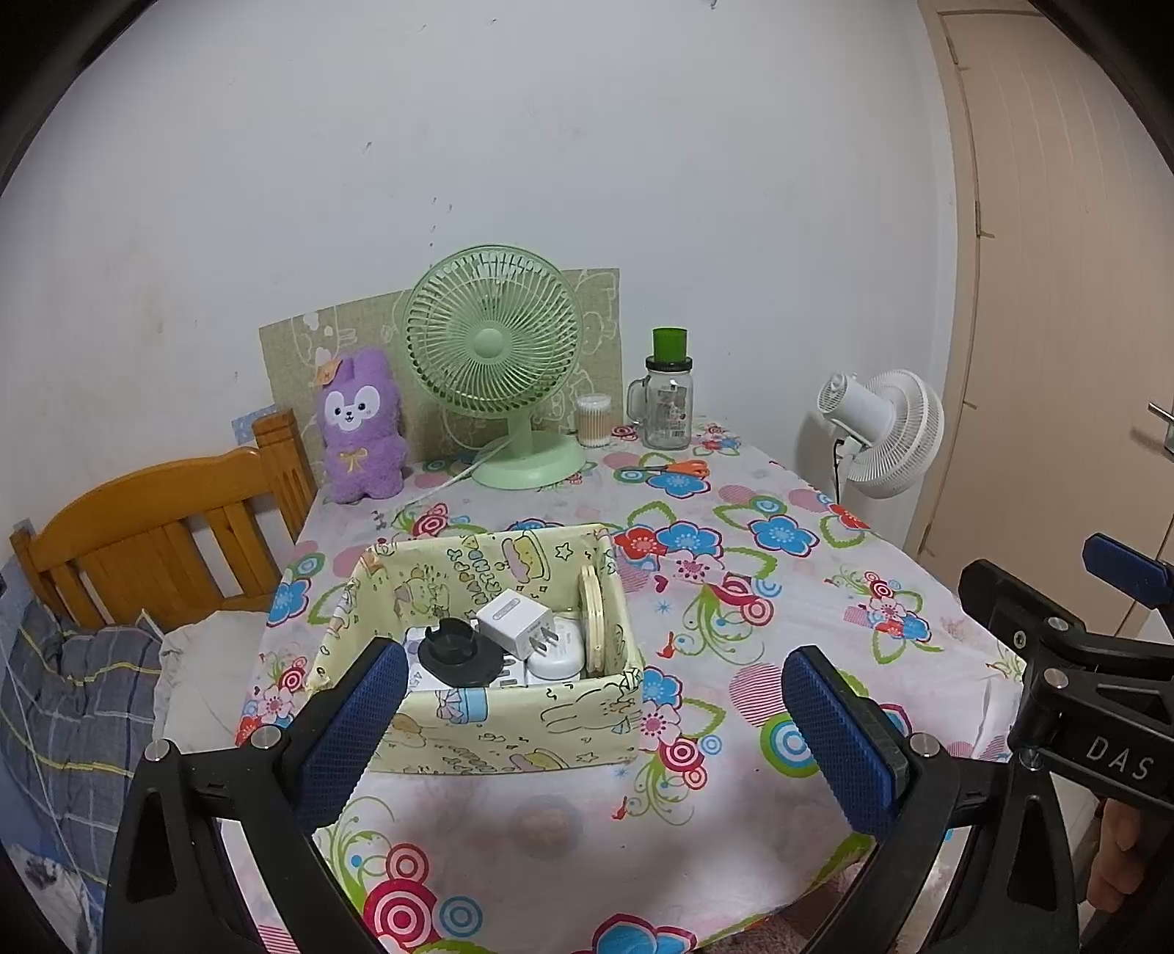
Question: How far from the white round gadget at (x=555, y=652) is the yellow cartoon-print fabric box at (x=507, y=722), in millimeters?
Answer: Just about 106 millimeters.

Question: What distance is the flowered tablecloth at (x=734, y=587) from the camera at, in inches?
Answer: Looks like 16.5 inches.

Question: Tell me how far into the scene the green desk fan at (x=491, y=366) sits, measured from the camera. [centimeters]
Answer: Estimated at 48.6 centimeters.

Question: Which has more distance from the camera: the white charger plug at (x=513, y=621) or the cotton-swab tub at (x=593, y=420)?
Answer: The cotton-swab tub, it's more distant.

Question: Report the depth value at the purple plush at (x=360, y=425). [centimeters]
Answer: Depth: 57.1 centimeters.

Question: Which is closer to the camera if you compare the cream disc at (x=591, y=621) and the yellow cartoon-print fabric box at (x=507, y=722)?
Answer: The yellow cartoon-print fabric box is in front.

